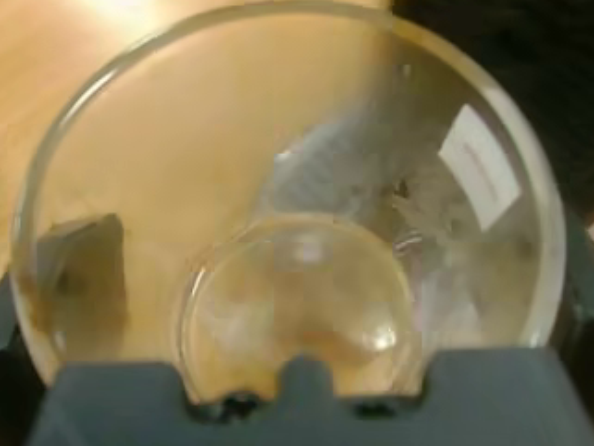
Query: The spot at x=24, y=43 — depth? (Unit: millimetres)
Result: 237 millimeters
Query: how much deeper in the frame is the spot at x=63, y=30 than the spot at x=6, y=197
(Unit: millimetres)
Result: 32 millimeters
Query: Which has the larger depth value, the spot at x=593, y=60 or the spot at x=58, y=49?
Result: the spot at x=58, y=49
Query: Could you work out the distance between the spot at x=487, y=15 and the spot at x=24, y=43? (Unit: millimetres)
Result: 193 millimeters
Query: how far is the spot at x=532, y=30 from the spot at x=593, y=60 in real life
(Unit: millimetres)
Result: 15 millimeters
Query: How far away does the spot at x=532, y=30 sit from the point where this was shot? (Unit: millimetres)
Result: 130 millimeters
Query: Camera distance of the spot at x=487, y=15? (Unit: millimetres)
Result: 136 millimeters
